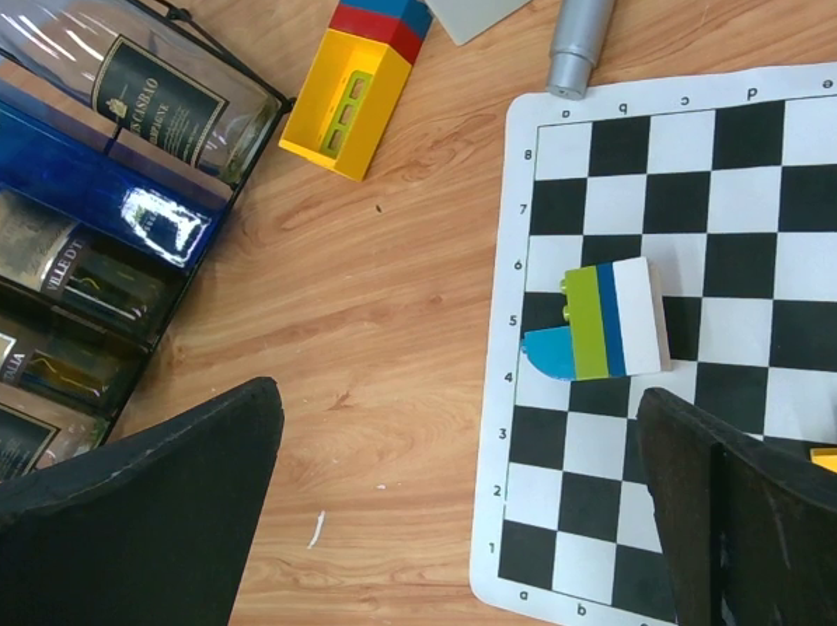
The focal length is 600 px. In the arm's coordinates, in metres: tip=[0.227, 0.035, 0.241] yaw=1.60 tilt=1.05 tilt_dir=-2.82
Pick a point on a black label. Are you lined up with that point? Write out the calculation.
Black label: pixel (146, 95)
Going straight down, the gripper lands at: (646, 386)
Offset right in the image ≈ -0.320 m
Offset up in the image ≈ 0.205 m
Image right, in the arm's axes = (cos(yaw), sin(yaw)) = (cos(1.60), sin(1.60)) = (-0.029, 1.000)
Image up, in the arm's axes = (-sin(yaw), cos(yaw)) = (-1.000, -0.029)
Move = offset right × image right + offset up × image up = -0.320 × (-0.029, 1.000) + 0.205 × (-1.000, -0.029) = (-0.196, -0.326) m
New position = tip + move = (0.227, 0.035) + (-0.196, -0.326) = (0.031, -0.291) m
Length of the move = √((-0.196)² + (-0.326)²) = 0.380 m
Lined up (within 0.02 m)? 0.380 ≥ 0.02, so no
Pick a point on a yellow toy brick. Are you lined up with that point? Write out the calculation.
Yellow toy brick: pixel (361, 70)
Going straight down, the gripper lands at: (646, 386)
Offset right in the image ≈ -0.212 m
Offset up in the image ≈ 0.247 m
Image right, in the arm's axes = (cos(yaw), sin(yaw)) = (cos(1.60), sin(1.60)) = (-0.029, 1.000)
Image up, in the arm's axes = (-sin(yaw), cos(yaw)) = (-1.000, -0.029)
Move = offset right × image right + offset up × image up = -0.212 × (-0.029, 1.000) + 0.247 × (-1.000, -0.029) = (-0.241, -0.219) m
New position = tip + move = (0.227, 0.035) + (-0.241, -0.219) = (-0.014, -0.184) m
Length of the move = √((-0.241)² + (-0.219)²) = 0.326 m
Lined up (within 0.02 m)? 0.326 ≥ 0.02, so no
